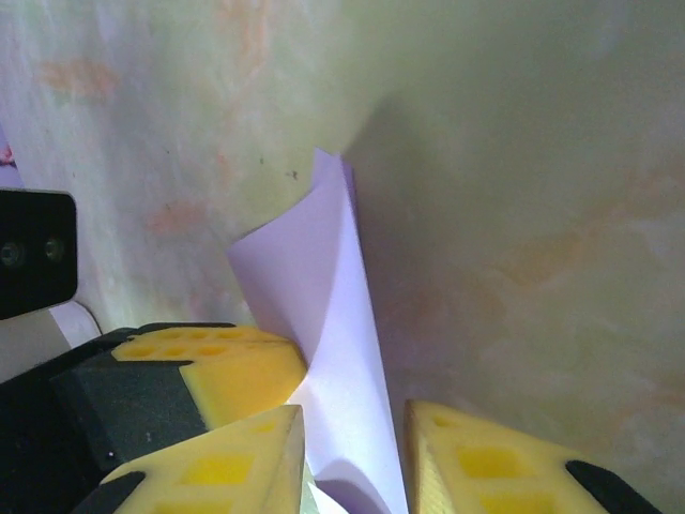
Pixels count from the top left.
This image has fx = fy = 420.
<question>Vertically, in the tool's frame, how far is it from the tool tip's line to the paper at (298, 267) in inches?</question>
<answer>Up by 0.5 in</answer>
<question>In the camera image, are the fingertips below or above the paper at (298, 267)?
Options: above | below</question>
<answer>below</answer>
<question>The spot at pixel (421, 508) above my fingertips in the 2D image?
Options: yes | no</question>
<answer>no</answer>
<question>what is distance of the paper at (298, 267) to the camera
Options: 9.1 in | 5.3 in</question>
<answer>5.3 in</answer>
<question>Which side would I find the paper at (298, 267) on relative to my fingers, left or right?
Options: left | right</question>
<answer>left</answer>
